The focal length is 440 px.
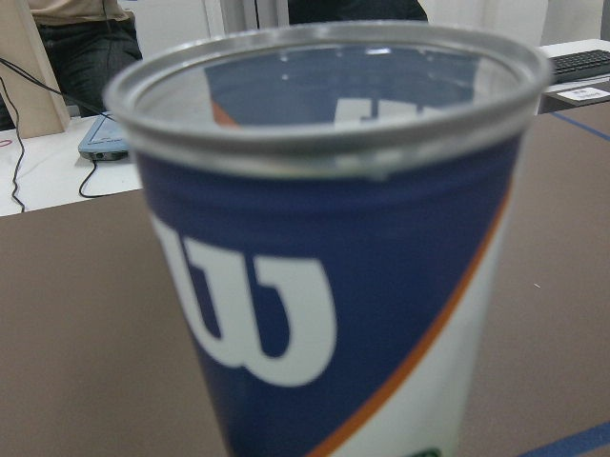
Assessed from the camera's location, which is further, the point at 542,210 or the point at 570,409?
the point at 542,210

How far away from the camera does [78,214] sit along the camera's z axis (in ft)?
1.541

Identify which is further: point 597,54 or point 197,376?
point 597,54

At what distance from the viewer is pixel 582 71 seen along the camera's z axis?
1055mm

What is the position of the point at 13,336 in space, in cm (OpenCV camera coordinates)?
(-21.6, 7.9, 32.7)

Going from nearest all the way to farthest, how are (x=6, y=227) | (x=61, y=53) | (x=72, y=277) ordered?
1. (x=72, y=277)
2. (x=6, y=227)
3. (x=61, y=53)

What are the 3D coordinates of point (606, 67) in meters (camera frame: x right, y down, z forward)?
(0.740, -0.401, 1.078)

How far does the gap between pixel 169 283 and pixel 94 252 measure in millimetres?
96

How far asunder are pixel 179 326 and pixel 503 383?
22.0cm

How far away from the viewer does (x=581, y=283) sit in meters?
0.330

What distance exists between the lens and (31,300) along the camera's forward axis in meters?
0.359

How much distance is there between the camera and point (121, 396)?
0.276m

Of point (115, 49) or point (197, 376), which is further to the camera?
point (115, 49)

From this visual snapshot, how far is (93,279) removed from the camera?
376mm

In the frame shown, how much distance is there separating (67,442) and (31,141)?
0.918 meters

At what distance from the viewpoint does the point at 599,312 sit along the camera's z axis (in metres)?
0.305

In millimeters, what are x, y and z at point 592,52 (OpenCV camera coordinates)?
(768, -475, 1175)

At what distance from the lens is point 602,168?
18.52 inches

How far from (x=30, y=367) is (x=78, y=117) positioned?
970 millimetres

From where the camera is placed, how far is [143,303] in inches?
13.68

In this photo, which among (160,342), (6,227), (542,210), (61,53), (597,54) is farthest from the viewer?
(61,53)

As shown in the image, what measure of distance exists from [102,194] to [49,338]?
45.8 cm

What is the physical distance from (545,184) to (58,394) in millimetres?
464
